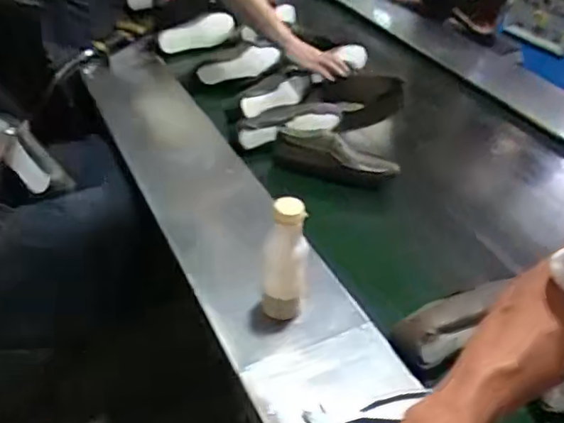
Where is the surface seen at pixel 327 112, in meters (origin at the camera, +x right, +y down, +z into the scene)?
(0.106, -0.233, 1.321)

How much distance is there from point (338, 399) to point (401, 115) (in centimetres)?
106.6

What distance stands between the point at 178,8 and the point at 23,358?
1346 millimetres

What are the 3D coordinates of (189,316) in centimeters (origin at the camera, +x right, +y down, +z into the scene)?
(-20.0, 22.7, 121.3)

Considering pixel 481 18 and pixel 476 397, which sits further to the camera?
pixel 481 18

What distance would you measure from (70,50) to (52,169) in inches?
18.07

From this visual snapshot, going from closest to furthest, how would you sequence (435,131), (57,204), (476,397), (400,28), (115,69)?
(476,397) < (57,204) < (115,69) < (435,131) < (400,28)

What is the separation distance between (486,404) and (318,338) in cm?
44.3

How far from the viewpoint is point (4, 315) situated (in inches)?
41.89

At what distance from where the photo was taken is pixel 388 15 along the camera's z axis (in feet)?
7.035

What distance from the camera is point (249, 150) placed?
123.5 cm

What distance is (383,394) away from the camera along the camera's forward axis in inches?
30.13

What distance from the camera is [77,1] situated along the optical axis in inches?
59.00

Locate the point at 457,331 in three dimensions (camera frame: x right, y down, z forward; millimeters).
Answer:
(255, 174, 819)

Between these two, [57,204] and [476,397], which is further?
[57,204]

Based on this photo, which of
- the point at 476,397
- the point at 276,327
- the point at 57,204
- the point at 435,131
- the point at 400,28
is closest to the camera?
the point at 476,397

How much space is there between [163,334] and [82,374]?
0.183m

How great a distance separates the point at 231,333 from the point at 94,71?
0.937 meters

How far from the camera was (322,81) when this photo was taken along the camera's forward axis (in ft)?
5.013

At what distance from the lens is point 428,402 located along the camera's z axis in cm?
42.2

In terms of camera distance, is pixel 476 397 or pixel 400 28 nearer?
pixel 476 397

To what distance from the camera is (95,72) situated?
4.837 feet

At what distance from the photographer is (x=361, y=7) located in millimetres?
2277
